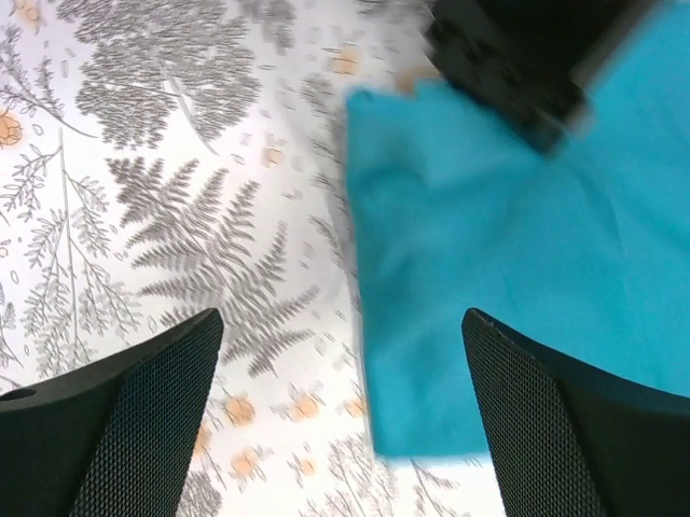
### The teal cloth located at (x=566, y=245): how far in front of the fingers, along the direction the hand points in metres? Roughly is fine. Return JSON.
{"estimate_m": 0.08}

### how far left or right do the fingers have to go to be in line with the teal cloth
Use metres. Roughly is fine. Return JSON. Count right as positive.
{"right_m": 0.12}

